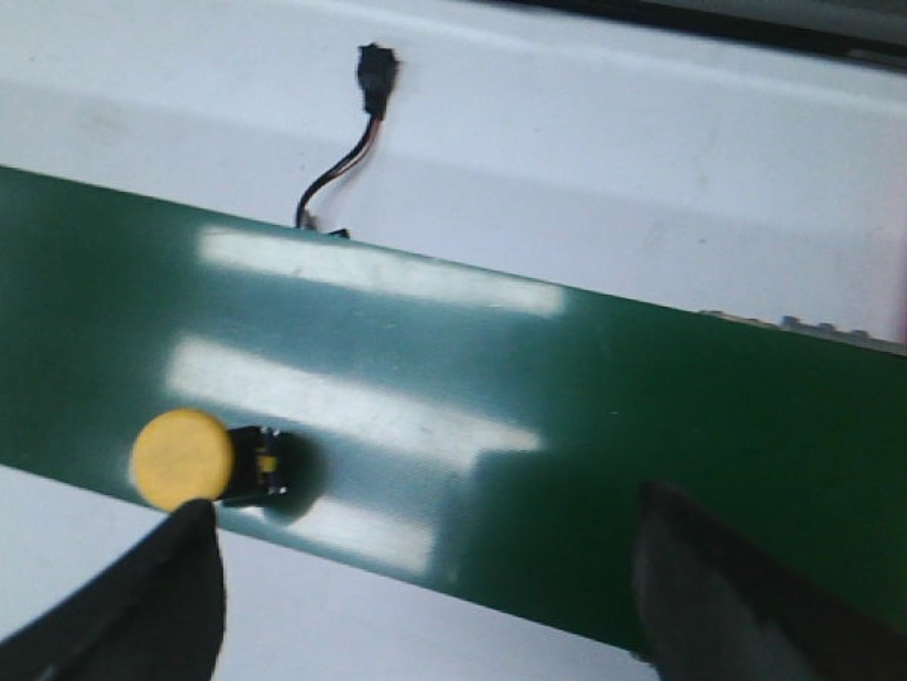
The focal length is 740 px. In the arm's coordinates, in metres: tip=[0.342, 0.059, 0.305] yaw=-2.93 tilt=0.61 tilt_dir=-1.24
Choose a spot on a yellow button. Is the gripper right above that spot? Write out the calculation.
Yellow button: pixel (184, 449)
Where the gripper would land: (478, 535)
Offset right in the image ≈ -0.104 m
Offset up in the image ≈ 0.034 m
Image right, in the arm's axes = (cos(yaw), sin(yaw)) = (cos(-2.93), sin(-2.93)) = (-0.978, -0.210)
Image up, in the arm's axes = (-sin(yaw), cos(yaw)) = (0.210, -0.978)
Move = offset right * image right + offset up * image up = -0.104 * (-0.978, -0.210) + 0.034 * (0.210, -0.978) = (0.109, -0.011) m
Goal = tip + move = (0.342, 0.059) + (0.109, -0.011) = (0.451, 0.048) m
Distance to move = sqrt(0.109^2 + (-0.011)^2) = 0.110 m
Lined up (within 0.02 m)? 0.110 >= 0.02, so no
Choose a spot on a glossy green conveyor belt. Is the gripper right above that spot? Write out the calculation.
Glossy green conveyor belt: pixel (479, 419)
Where the gripper would land: (478, 535)
Offset right in the image ≈ 0.003 m
Offset up in the image ≈ 0.051 m
Image right, in the arm's axes = (cos(yaw), sin(yaw)) = (cos(-2.93), sin(-2.93)) = (-0.978, -0.210)
Image up, in the arm's axes = (-sin(yaw), cos(yaw)) = (0.210, -0.978)
Move = offset right * image right + offset up * image up = 0.003 * (-0.978, -0.210) + 0.051 * (0.210, -0.978) = (0.008, -0.051) m
Goal = tip + move = (0.342, 0.059) + (0.008, -0.051) = (0.350, 0.008) m
Distance to move = sqrt(0.008^2 + (-0.051)^2) = 0.052 m
Lined up (within 0.02 m)? 0.052 >= 0.02, so no
